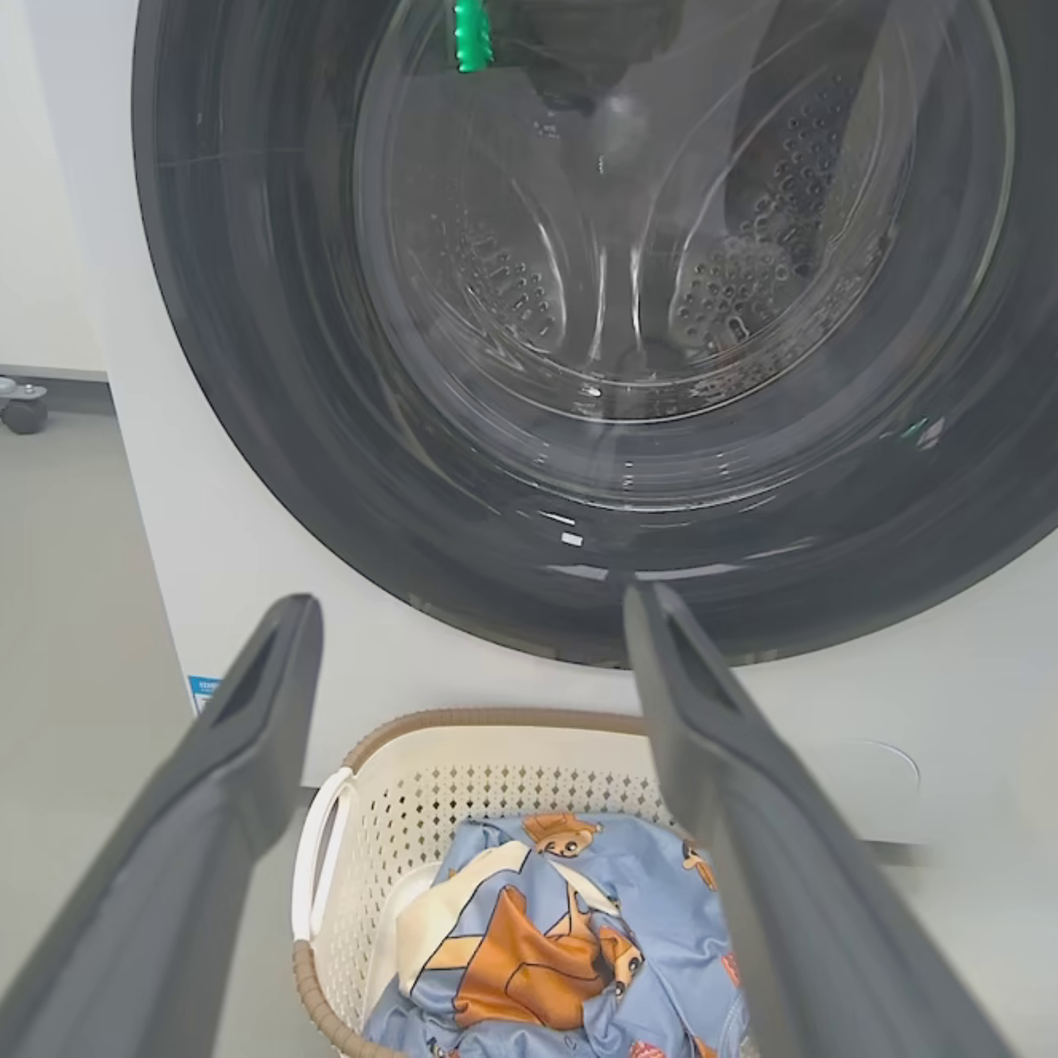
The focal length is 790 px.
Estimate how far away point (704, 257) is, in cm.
42.0
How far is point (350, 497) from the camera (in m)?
0.43
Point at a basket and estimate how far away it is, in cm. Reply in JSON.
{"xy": [446, 768], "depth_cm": 54.1}
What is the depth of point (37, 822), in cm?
60.8
